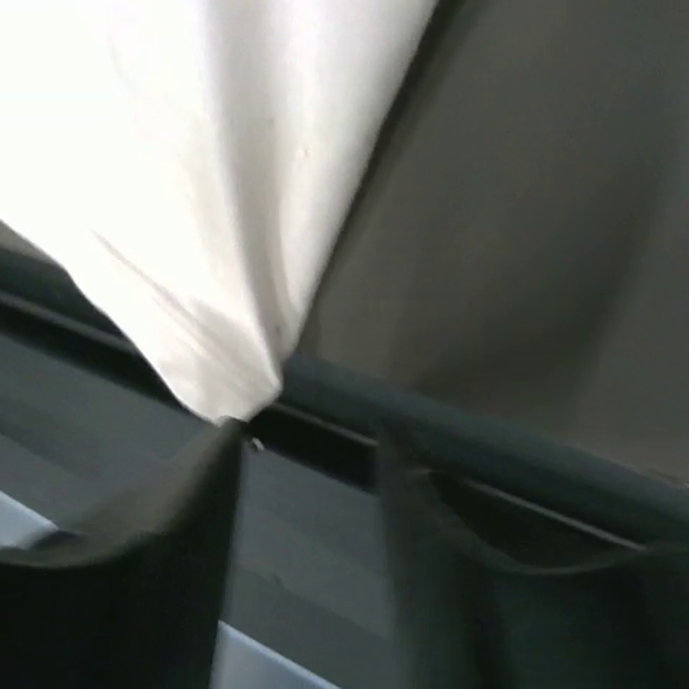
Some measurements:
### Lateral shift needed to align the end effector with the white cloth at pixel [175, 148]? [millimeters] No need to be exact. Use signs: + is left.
+30

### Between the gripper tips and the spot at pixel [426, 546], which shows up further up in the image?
the gripper tips

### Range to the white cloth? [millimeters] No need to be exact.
132

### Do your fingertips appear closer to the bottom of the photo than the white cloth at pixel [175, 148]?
yes

